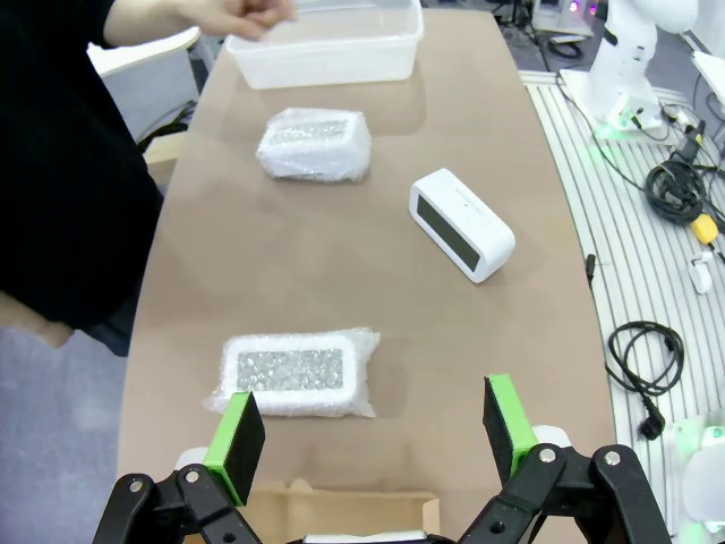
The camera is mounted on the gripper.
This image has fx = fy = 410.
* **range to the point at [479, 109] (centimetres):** 62
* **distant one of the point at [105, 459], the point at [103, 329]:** point at [105, 459]
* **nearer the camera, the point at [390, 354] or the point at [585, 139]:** point at [390, 354]
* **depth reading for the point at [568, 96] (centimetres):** 81
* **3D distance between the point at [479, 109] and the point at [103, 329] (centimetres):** 77
